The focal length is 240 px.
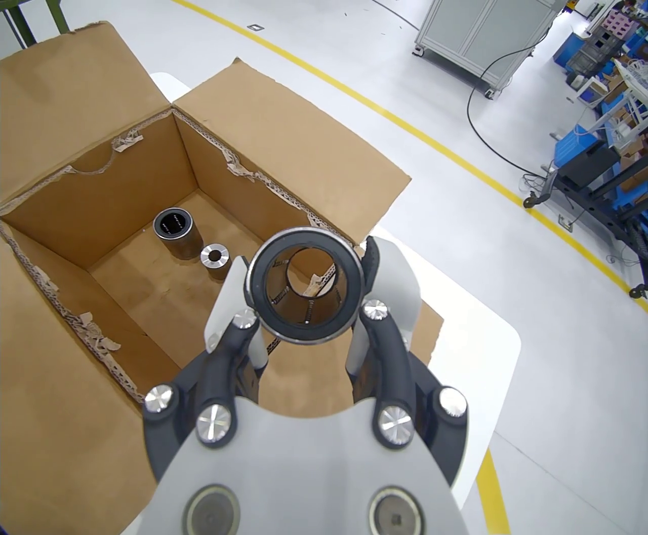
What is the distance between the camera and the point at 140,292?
34.8cm

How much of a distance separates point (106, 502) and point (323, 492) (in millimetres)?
212

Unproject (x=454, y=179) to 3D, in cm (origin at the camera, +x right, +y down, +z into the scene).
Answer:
(95.2, -52.9, 155.1)

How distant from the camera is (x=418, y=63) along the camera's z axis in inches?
90.77

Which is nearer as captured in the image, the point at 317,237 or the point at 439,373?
the point at 317,237

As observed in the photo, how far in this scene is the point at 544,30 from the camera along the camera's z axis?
1.636 metres

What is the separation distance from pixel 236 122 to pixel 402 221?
1.177 meters

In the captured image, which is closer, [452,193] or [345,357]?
[345,357]

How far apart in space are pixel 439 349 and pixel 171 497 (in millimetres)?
436

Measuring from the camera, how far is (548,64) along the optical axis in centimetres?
326.0

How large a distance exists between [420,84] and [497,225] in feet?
5.105

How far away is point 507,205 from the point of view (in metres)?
1.516

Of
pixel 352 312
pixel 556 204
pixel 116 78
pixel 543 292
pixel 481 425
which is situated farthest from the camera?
pixel 556 204

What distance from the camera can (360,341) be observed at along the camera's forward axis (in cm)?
8.5

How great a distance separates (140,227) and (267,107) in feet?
0.902

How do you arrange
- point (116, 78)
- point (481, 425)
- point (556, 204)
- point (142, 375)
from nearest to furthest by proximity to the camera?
1. point (142, 375)
2. point (116, 78)
3. point (481, 425)
4. point (556, 204)

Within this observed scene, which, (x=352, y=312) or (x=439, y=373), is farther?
(x=439, y=373)

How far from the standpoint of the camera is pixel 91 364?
17.7cm

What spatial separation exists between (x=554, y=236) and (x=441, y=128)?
3.642ft

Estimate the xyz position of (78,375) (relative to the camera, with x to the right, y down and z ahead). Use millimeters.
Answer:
(-176, 89, 172)

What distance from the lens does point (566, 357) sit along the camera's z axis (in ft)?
3.556

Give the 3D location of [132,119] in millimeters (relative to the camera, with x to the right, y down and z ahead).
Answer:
(-217, -168, 279)

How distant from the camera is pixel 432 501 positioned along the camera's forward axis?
0.144 ft
